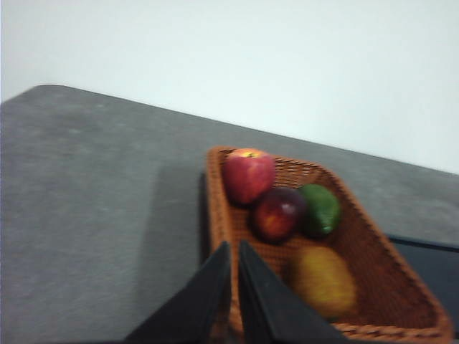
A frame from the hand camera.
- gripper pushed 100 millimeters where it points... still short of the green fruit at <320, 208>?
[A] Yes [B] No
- [A] Yes
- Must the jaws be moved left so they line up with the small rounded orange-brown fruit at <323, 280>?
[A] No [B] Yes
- [A] No
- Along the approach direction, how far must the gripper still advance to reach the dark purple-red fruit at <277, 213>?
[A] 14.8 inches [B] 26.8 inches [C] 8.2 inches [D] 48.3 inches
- [C] 8.2 inches
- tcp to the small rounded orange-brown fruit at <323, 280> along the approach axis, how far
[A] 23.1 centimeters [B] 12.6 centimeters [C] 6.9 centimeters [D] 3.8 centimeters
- [B] 12.6 centimeters
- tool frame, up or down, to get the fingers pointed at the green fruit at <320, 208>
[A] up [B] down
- [B] down
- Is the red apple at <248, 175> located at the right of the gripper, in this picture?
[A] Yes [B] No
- [A] Yes
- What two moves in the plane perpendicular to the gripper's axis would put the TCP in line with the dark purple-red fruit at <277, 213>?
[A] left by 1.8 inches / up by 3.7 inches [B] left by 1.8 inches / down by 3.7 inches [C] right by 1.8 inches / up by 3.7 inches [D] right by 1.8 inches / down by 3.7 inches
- [D] right by 1.8 inches / down by 3.7 inches
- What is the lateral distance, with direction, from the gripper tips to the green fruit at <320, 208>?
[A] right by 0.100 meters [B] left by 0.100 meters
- [A] right by 0.100 meters
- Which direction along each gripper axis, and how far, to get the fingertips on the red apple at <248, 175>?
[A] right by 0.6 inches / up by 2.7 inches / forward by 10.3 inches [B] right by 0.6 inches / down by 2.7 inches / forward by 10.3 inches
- [B] right by 0.6 inches / down by 2.7 inches / forward by 10.3 inches
